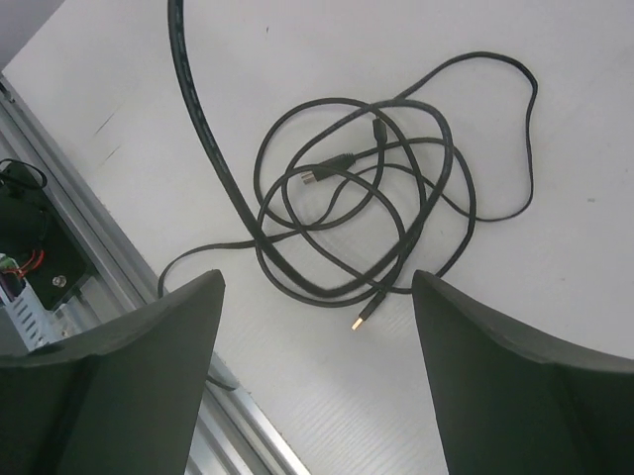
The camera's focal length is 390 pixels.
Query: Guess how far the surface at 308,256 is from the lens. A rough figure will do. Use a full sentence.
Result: The camera depth at the surface at 308,256 is 36 centimeters.
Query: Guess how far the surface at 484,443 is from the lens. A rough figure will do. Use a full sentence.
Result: The camera depth at the surface at 484,443 is 9 centimeters.
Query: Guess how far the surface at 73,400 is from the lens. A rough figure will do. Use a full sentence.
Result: The camera depth at the surface at 73,400 is 6 centimeters.
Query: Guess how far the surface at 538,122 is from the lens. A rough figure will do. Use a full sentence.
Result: The camera depth at the surface at 538,122 is 34 centimeters.
